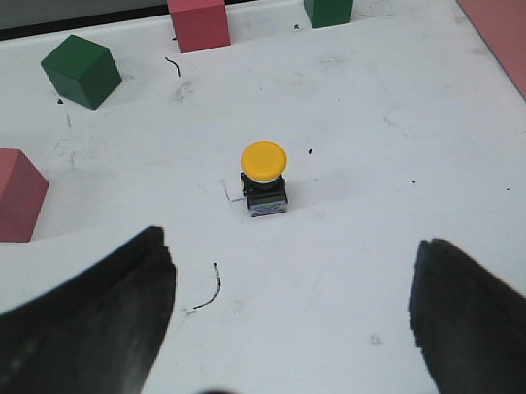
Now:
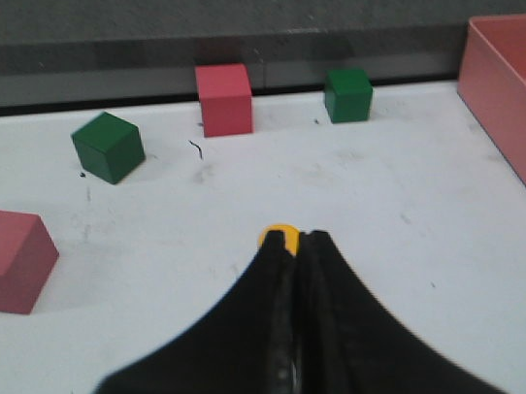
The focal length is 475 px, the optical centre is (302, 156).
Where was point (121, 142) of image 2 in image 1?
[93, 65]
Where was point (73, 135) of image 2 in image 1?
[42, 62]
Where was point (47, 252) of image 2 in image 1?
[35, 183]
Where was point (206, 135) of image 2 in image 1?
[182, 50]
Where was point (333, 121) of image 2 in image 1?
[313, 25]
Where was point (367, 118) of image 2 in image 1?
[349, 19]
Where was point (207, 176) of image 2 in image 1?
[186, 93]
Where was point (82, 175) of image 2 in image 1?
[60, 102]
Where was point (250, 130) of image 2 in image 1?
[228, 42]
